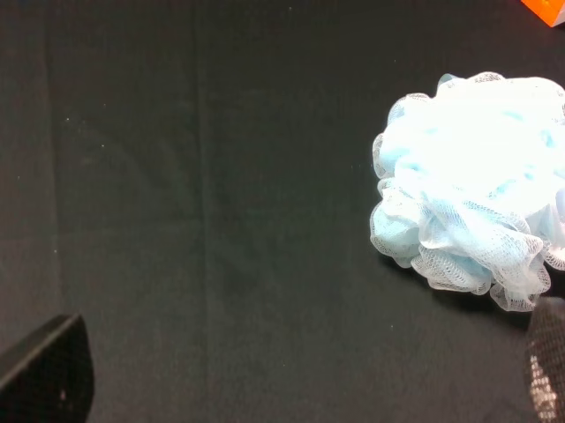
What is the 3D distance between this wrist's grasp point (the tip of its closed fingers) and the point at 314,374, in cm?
21.7

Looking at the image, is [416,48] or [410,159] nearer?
[410,159]

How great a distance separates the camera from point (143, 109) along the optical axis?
43.0 cm

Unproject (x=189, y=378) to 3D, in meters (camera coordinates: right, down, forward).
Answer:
(-0.059, 0.099, 0.325)

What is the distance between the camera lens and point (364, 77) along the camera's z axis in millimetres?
461

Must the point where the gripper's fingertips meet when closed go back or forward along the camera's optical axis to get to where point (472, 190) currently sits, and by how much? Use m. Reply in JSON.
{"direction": "forward", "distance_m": 0.175}

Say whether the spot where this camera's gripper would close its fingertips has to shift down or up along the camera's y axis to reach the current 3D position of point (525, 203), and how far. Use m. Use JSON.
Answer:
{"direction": "up", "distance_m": 0.036}

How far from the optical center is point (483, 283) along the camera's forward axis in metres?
0.326

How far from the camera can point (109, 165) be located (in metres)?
0.401

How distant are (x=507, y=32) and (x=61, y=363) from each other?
1.641 ft

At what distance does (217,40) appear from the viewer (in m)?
0.474

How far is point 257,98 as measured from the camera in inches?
17.42

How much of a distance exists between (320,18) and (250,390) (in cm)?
33.9

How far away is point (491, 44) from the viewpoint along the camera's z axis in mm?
487

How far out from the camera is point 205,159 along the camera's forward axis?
0.408m

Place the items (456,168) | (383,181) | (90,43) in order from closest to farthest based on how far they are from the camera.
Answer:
(456,168) → (383,181) → (90,43)

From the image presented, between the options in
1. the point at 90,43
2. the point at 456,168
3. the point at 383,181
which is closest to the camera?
the point at 456,168

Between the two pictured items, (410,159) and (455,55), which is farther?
(455,55)

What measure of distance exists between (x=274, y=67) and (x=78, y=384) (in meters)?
0.384

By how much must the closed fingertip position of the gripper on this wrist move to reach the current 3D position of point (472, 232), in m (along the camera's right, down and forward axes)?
(0.099, -0.020, 0.175)

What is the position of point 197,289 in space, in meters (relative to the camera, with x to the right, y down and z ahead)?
(-0.060, 0.050, 0.354)

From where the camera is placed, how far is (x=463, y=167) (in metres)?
0.304

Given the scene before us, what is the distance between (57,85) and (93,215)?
13.1 centimetres

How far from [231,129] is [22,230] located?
0.167 metres

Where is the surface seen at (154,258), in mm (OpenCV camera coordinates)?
(-90, 30, 364)

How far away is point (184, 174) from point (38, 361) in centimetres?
30.8

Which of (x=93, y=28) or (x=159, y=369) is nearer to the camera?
(x=159, y=369)
